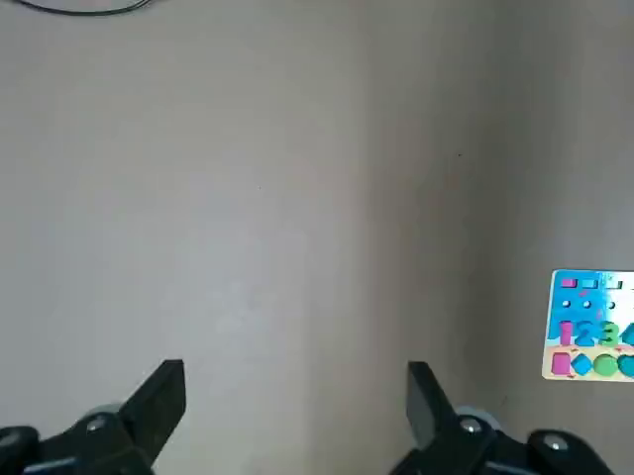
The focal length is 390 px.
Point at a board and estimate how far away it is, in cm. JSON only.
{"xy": [588, 341], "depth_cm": 60.6}
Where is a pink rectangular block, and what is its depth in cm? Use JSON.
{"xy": [560, 358], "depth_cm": 61.0}
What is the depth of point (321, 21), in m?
0.553
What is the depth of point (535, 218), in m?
0.586
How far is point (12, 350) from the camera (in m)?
0.610
